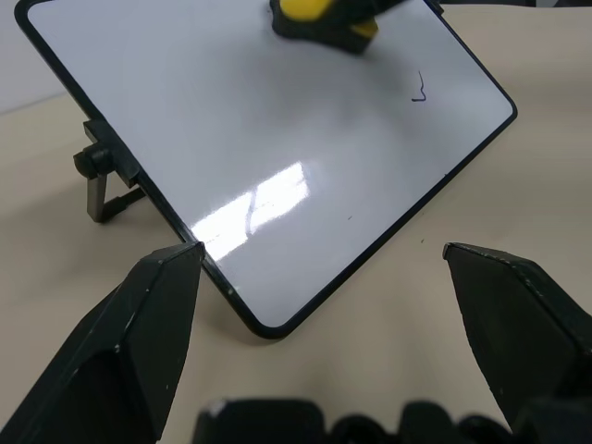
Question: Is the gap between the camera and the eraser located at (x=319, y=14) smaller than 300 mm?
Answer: yep

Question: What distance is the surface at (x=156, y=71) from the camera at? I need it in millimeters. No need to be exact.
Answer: 171

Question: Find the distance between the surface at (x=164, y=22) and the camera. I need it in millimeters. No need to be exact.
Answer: 181

